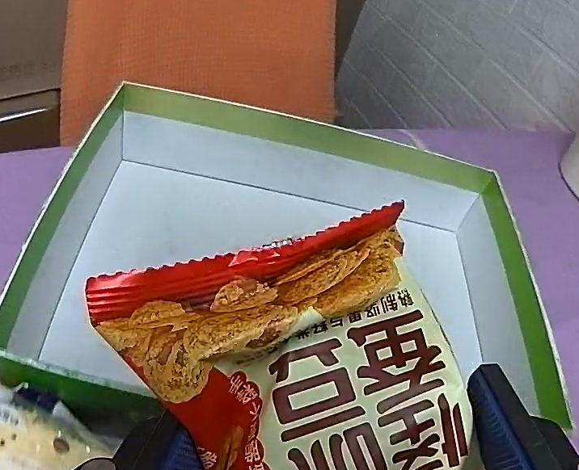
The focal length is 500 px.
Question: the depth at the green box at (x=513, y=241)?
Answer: approximately 306 mm

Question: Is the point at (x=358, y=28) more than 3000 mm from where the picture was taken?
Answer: no

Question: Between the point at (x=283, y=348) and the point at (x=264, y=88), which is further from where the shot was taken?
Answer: the point at (x=264, y=88)

